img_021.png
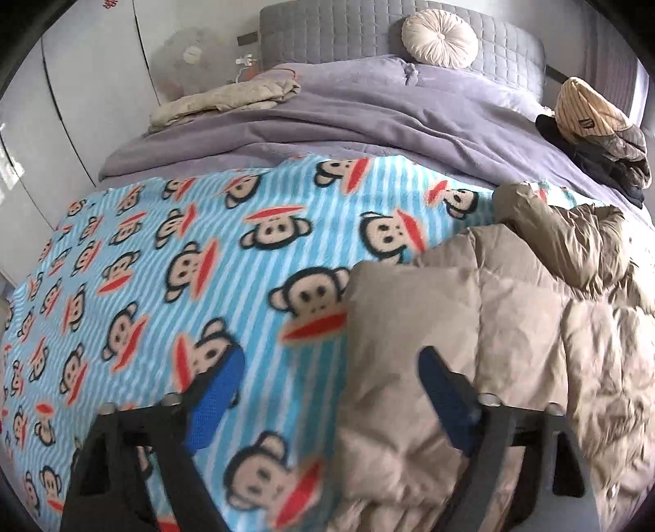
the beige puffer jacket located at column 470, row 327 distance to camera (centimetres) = 14.9
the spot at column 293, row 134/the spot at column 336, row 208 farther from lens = spot at column 293, row 134
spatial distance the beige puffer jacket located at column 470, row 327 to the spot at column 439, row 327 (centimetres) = 2.4
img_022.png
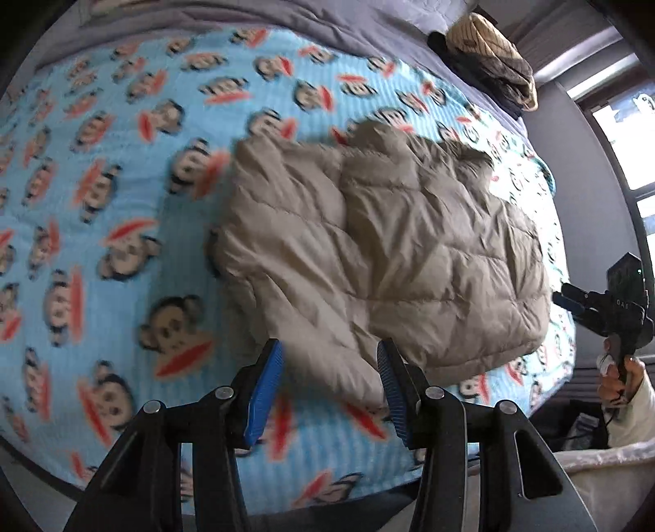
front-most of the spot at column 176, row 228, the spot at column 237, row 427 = spot at column 237, row 427
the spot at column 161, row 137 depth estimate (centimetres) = 23.3
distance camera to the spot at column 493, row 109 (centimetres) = 60.4
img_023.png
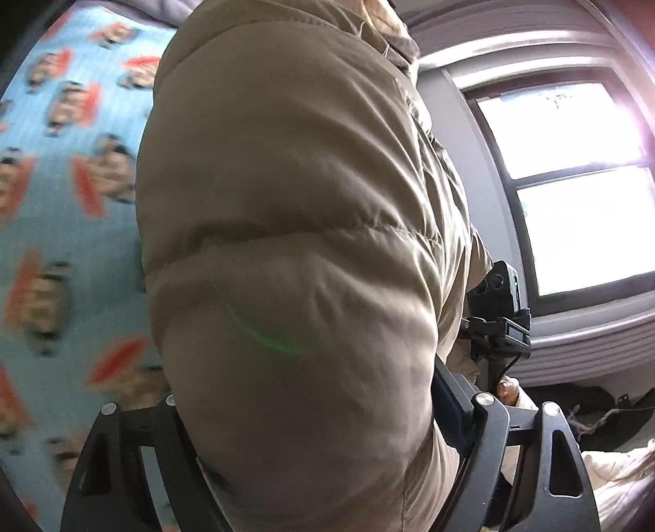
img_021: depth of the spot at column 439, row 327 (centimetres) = 15.1
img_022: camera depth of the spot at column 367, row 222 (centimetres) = 26.6
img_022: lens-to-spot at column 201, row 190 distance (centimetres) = 24.6
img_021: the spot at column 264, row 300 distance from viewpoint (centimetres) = 22.0
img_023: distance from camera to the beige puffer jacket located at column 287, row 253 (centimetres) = 5.7
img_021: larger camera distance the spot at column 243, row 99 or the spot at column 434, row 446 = spot at column 243, row 99
